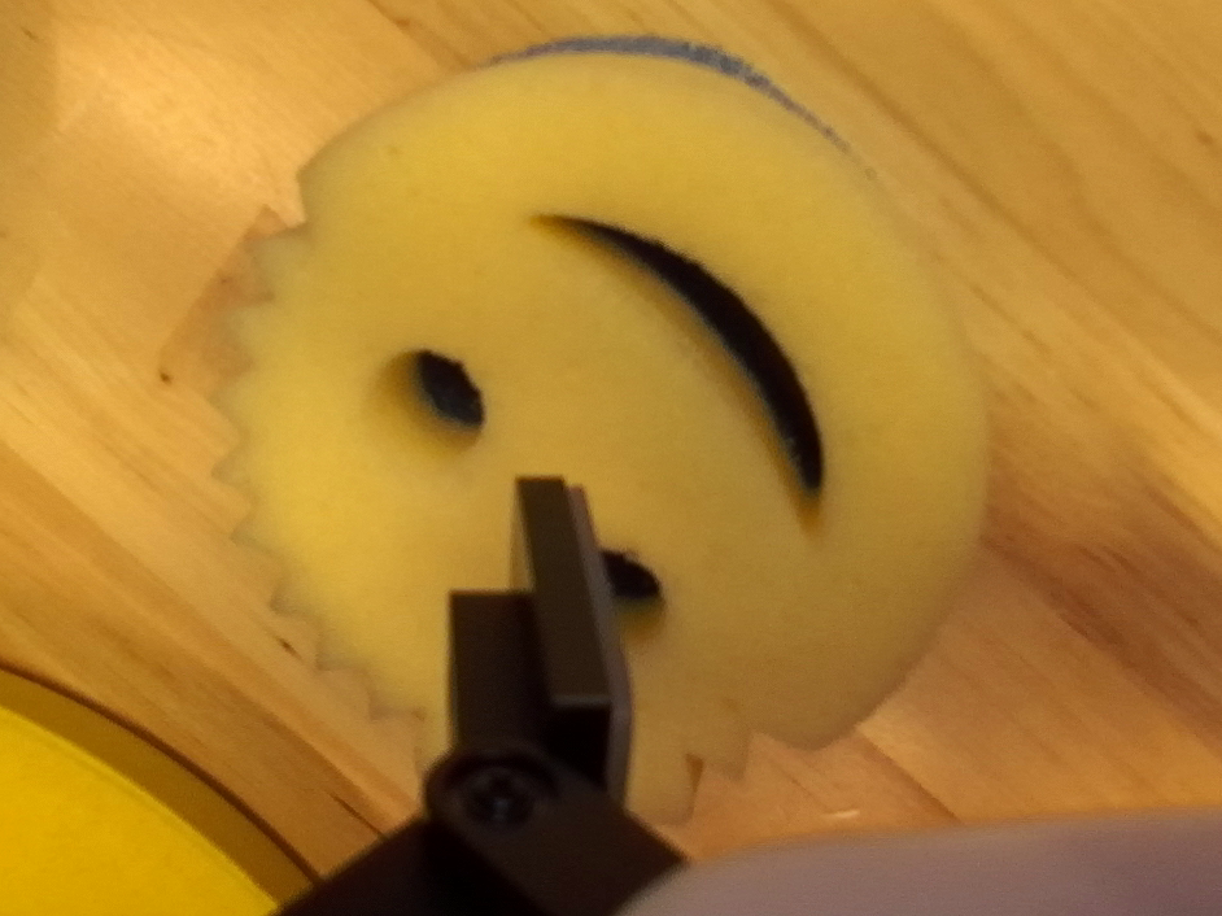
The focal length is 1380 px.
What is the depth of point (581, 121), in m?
0.159
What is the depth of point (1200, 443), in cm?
19.0
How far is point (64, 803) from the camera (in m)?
0.278
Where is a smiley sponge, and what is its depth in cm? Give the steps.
Position in the image: (601, 291)
Edges: (426, 91), (757, 732)
Size in the image = √((757 − 426)² + (732 − 91)²) = 721 px
Real size ≈ 9.3 cm
Depth = focal length × real size / size in the image = 1380 × 9.3 / 721 = 17.8 cm
